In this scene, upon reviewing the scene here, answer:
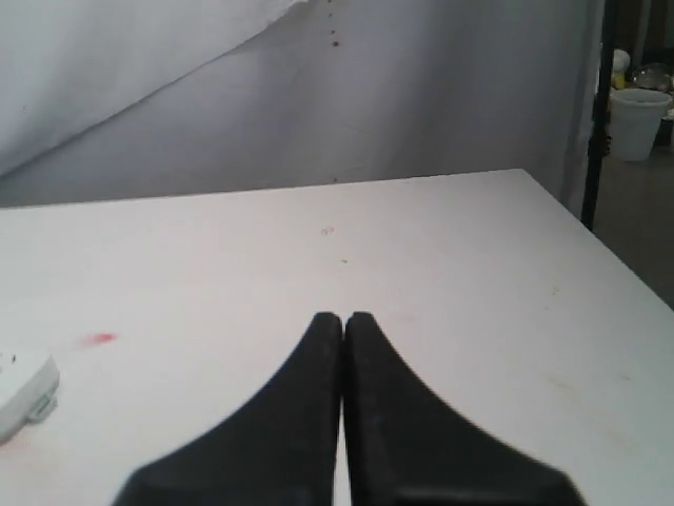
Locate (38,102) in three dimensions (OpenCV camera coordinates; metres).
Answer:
(-0.455, -0.198, 0.802)

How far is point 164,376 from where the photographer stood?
381 millimetres

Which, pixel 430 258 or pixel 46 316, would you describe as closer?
pixel 46 316

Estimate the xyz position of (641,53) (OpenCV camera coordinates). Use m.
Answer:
(1.446, -0.846, 2.478)

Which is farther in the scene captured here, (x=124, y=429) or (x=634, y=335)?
(x=634, y=335)

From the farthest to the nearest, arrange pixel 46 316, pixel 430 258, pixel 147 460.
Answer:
pixel 430 258 > pixel 46 316 > pixel 147 460

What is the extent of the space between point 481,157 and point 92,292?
674mm

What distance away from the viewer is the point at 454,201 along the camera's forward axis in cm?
63.1

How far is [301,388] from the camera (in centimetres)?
8.2

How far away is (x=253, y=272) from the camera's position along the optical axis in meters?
0.504

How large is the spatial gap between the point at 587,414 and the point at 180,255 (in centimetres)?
38.9

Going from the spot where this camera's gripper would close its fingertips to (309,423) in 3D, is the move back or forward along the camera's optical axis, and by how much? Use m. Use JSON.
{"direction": "back", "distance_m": 0.050}

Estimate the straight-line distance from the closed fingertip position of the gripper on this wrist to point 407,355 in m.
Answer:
0.285

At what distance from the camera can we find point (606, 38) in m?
0.839

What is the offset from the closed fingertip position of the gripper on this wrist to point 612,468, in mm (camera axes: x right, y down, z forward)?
(160, 104, 186)

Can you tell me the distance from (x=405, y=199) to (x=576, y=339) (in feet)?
0.932

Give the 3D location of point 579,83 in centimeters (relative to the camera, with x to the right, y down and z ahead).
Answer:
(40.5, -24.7, 87.2)

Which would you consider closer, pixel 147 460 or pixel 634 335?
pixel 147 460

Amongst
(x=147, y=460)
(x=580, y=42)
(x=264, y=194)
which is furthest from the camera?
(x=580, y=42)

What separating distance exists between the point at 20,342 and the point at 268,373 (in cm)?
20.8

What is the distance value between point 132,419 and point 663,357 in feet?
1.246

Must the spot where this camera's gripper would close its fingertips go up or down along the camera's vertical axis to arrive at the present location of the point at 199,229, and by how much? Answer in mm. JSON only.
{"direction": "up", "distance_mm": 37}

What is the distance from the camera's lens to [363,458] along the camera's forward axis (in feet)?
0.211

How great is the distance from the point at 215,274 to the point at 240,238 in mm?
72

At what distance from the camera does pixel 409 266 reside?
506 mm

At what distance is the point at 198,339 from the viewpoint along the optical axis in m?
0.418

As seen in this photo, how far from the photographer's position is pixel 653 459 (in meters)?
0.310
